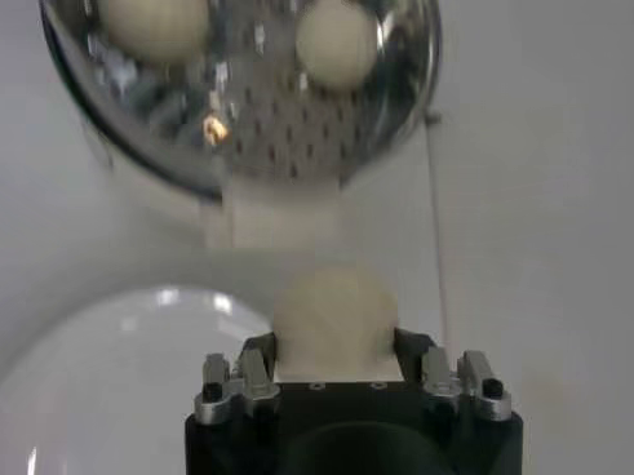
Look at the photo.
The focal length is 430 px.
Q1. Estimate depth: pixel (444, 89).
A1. Estimated at 61.4 cm.

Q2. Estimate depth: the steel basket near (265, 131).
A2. Estimated at 35.2 cm.

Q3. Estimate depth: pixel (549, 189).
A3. Estimated at 45.7 cm.

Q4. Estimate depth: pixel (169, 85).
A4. Estimated at 32.4 cm.

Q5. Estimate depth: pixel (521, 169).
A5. Estimated at 49.1 cm.

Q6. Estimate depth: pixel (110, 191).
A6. Estimated at 43.3 cm.

